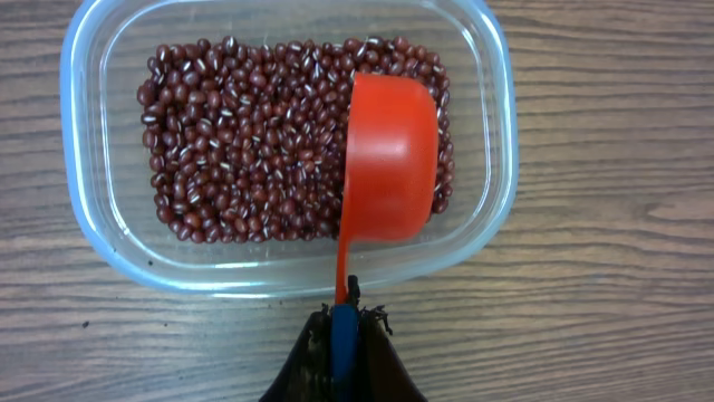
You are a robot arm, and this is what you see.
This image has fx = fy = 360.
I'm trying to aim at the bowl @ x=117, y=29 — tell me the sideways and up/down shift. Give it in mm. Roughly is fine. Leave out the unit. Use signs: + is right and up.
-122, 74

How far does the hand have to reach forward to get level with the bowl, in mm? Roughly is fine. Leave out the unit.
130

